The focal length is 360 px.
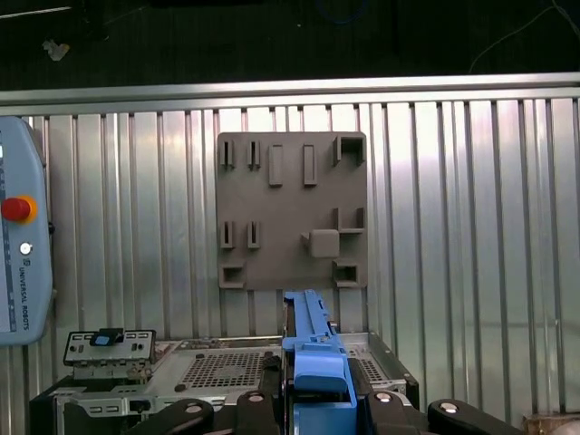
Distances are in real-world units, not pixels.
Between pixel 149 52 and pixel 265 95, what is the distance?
104.9 cm

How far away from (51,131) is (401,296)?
1.787 ft

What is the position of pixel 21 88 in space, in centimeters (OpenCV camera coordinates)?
(-99.2, -49.3, 130.7)

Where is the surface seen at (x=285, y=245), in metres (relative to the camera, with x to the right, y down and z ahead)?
(-0.007, 0.032, 0.493)

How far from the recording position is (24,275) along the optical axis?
45.2 cm

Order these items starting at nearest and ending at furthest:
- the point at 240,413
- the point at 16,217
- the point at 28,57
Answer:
the point at 240,413, the point at 16,217, the point at 28,57

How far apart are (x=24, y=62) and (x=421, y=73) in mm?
1475

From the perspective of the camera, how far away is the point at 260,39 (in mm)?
1322

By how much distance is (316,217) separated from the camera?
19.44 inches

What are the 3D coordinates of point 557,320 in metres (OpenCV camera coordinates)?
(0.388, 0.143, 0.514)

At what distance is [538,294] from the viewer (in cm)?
51.3

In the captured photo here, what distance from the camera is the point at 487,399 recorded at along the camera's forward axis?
0.509 metres

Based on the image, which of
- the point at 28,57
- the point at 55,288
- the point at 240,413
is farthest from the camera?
the point at 28,57

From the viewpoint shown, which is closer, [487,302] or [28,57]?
[487,302]

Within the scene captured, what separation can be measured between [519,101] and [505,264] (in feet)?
0.781

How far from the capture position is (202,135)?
50.2cm

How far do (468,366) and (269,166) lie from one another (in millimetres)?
401

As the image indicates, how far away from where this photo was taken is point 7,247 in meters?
0.453

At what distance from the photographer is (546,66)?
1.362 metres

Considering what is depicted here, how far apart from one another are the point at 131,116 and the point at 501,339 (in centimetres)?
61.5

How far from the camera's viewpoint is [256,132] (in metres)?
0.492

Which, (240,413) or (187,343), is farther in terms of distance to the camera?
(187,343)

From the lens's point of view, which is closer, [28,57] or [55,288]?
[55,288]
